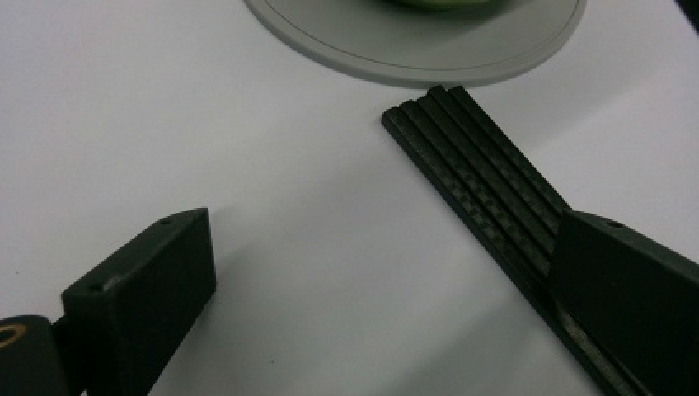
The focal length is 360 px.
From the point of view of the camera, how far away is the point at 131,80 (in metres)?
0.126

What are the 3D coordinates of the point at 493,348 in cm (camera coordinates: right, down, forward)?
(3.9, 4.1, 9.6)

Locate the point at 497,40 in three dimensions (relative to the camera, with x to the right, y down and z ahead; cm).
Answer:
(5.7, -6.1, 13.8)

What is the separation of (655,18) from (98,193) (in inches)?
8.98

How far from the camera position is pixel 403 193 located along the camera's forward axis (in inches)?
4.45

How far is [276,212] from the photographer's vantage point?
108 millimetres

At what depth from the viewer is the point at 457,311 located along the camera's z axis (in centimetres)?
9.9

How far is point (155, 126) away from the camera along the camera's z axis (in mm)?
118

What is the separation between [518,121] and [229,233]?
0.105 metres

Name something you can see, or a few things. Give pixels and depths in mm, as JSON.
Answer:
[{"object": "long black strip", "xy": [482, 174], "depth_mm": 114}, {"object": "grey plate", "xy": [429, 50], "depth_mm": 134}]

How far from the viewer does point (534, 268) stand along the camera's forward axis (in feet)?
0.336

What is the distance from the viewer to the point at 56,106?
0.119m

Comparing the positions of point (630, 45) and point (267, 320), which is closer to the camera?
point (267, 320)

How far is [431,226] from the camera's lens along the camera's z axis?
10.9 cm

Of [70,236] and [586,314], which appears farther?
[70,236]

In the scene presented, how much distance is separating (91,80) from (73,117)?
0.016 metres

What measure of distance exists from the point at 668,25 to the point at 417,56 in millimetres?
117

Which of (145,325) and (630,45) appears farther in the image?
(630,45)
